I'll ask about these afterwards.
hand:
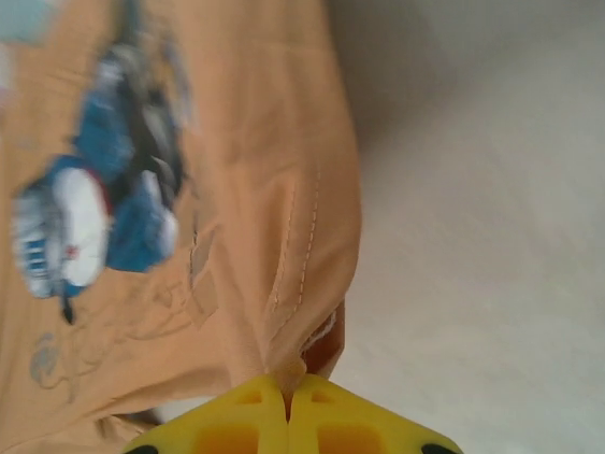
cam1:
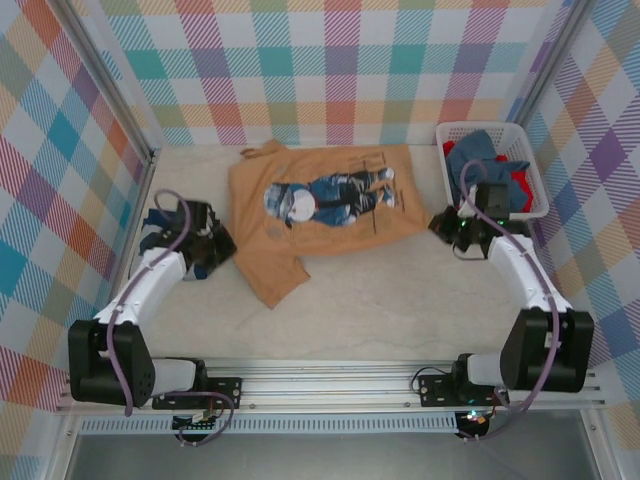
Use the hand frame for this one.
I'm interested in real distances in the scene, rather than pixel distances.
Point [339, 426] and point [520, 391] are 16.4cm apart.
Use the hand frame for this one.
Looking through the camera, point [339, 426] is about 7.0cm away.
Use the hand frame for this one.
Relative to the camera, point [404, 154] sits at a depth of 22.7cm.
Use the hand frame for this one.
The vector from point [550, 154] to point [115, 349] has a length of 35.1cm.
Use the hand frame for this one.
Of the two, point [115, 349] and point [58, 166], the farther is point [58, 166].
